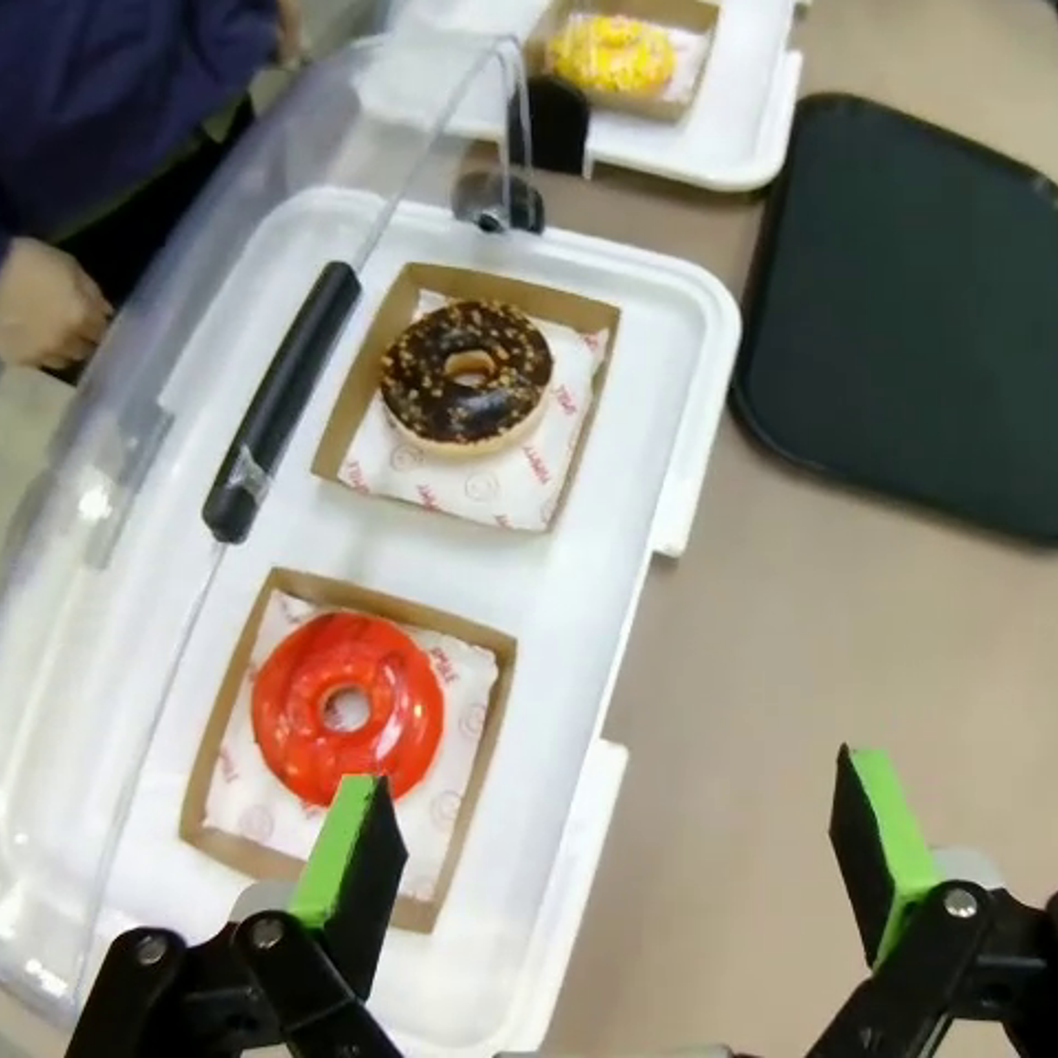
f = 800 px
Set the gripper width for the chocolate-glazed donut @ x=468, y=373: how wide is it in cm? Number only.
8.9
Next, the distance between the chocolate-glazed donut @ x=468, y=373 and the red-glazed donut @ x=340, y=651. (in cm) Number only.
17.4
